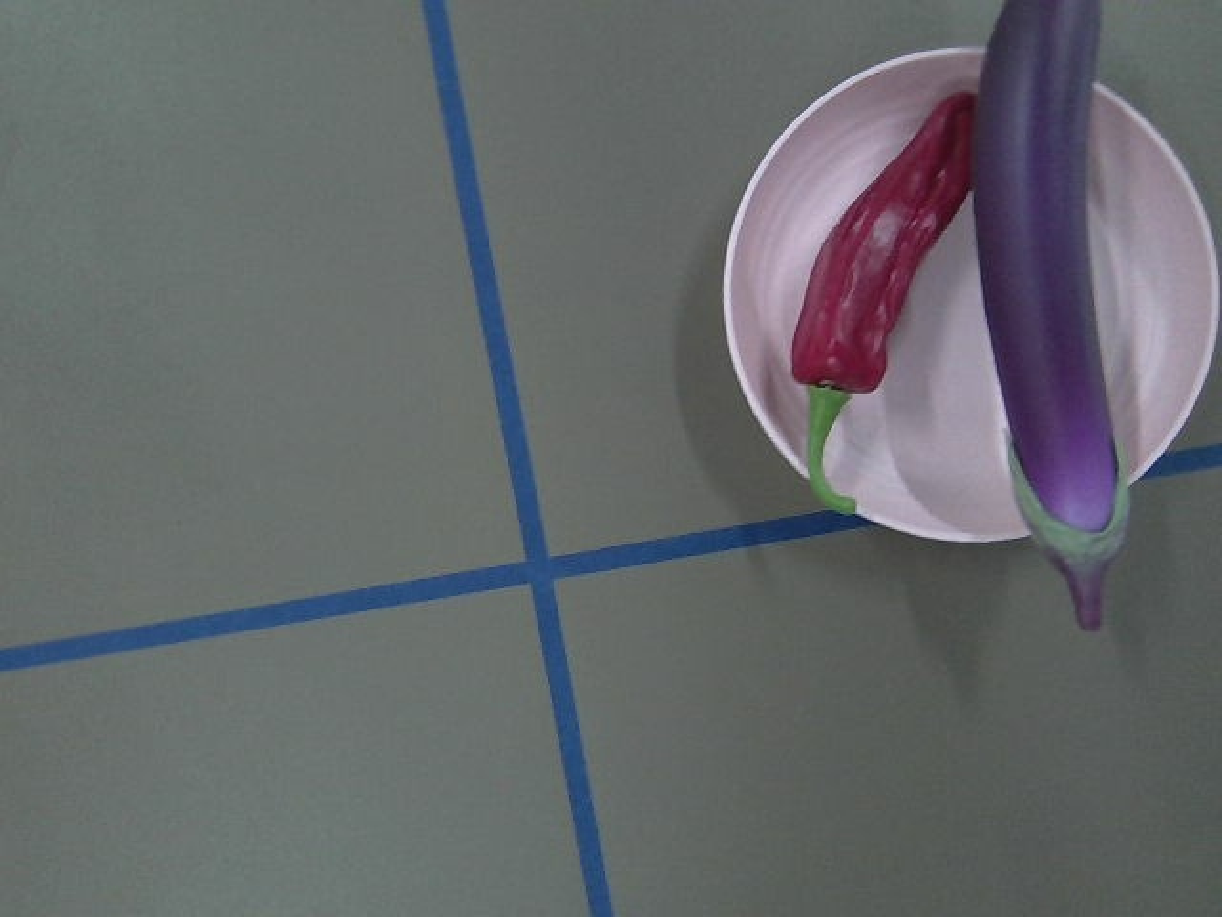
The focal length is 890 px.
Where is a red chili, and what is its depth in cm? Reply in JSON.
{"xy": [867, 262], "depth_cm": 34.9}
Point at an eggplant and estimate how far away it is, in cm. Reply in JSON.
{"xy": [1037, 77], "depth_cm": 33.4}
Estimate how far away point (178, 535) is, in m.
0.384
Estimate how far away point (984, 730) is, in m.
0.380
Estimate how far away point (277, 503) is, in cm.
38.3
